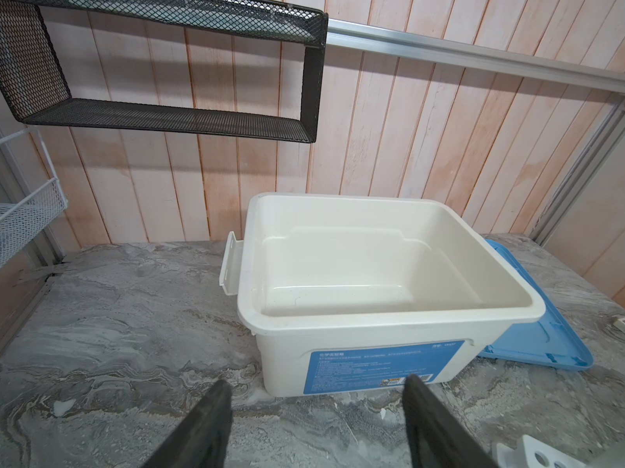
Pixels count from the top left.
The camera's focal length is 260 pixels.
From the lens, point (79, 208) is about 491 mm away.
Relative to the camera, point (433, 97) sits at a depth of 521 mm.
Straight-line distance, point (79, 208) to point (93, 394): 327 mm.
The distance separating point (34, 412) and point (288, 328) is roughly 329 mm.
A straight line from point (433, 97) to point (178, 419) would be 643 mm long.
